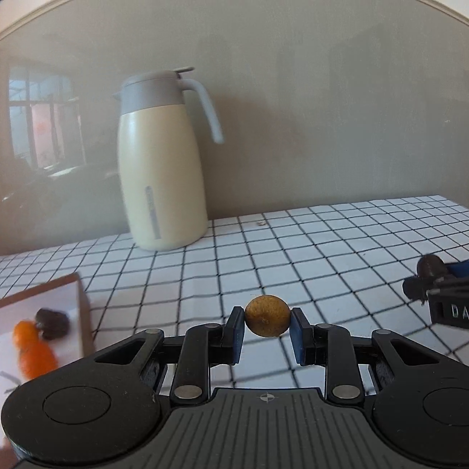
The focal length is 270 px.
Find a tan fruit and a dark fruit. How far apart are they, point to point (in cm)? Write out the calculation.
Tan fruit: pixel (266, 315), depth ≈ 14.2 cm
Dark fruit: pixel (52, 323), depth ≈ 20.8 cm
Difference across the image ≈ 23.0 cm
Depth difference = 20.8 - 14.2 = 6.6 cm
Distance = √(difference across the image² + depth difference²) = √(23.0² + 6.6²) = 23.9 cm
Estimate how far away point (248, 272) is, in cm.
34.1
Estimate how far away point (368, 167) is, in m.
0.561
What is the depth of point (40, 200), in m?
0.425
